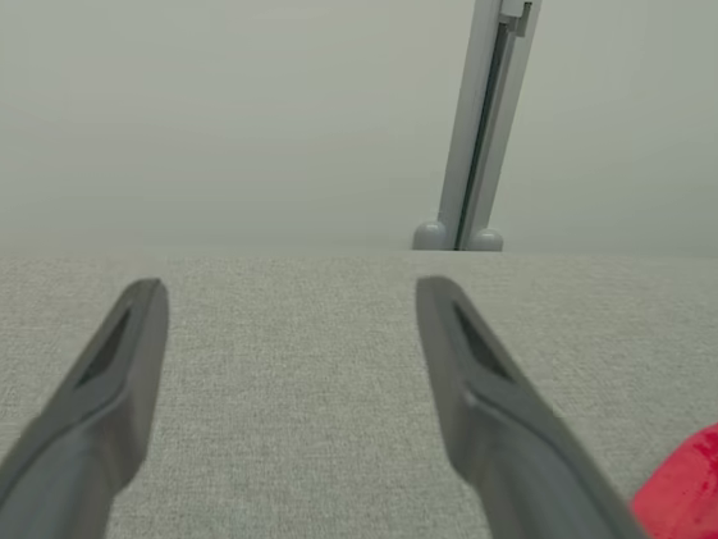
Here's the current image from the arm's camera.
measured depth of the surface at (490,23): 68 cm
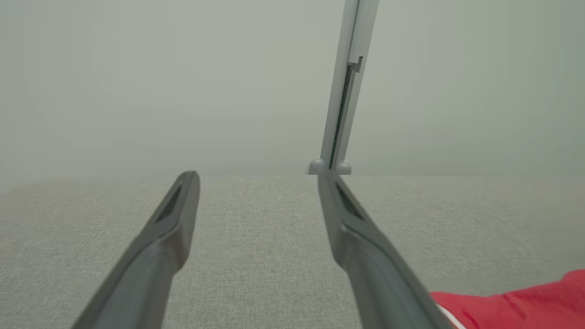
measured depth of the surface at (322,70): 69 cm
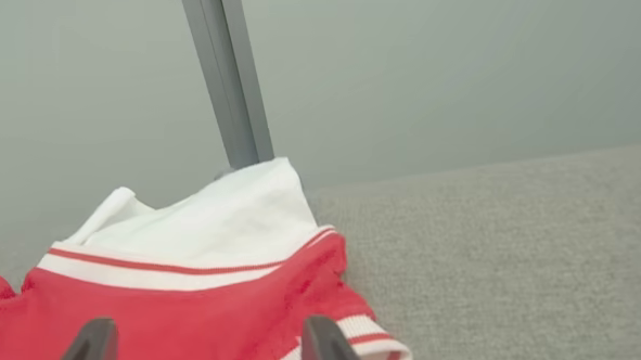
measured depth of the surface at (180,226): 25 cm
